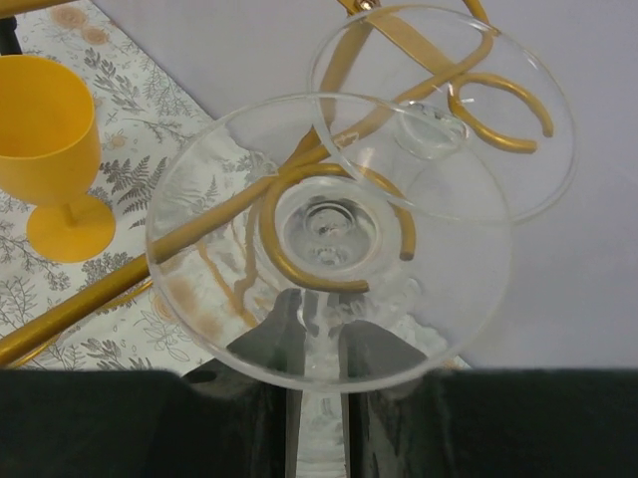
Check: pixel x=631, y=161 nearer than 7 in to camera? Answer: No
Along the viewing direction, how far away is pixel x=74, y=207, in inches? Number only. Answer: 17
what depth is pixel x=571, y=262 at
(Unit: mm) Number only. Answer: 325
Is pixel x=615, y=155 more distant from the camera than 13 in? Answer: No
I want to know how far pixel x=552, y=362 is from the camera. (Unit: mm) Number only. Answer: 400
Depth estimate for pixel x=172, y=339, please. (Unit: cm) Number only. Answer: 40
